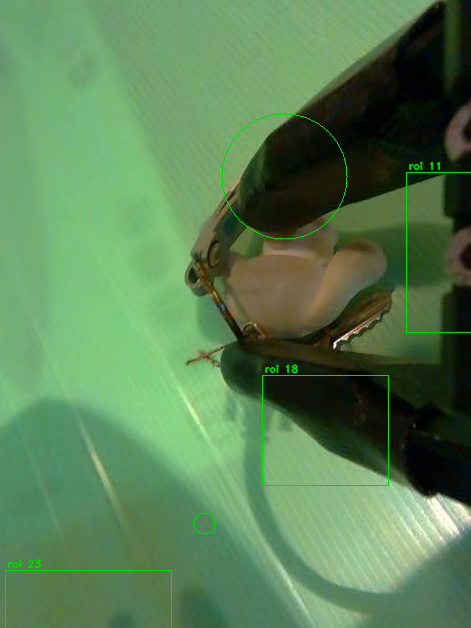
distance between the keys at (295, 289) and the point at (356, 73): 5.1 centimetres
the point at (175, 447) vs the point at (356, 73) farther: the point at (175, 447)
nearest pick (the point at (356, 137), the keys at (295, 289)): the point at (356, 137)
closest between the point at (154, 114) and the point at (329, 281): the point at (329, 281)
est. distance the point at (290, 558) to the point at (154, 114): 15.8 centimetres
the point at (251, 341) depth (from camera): 9.8 centimetres
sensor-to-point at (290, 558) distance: 10.9 centimetres
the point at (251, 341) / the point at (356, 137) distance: 5.2 centimetres
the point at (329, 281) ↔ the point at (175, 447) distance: 7.5 centimetres
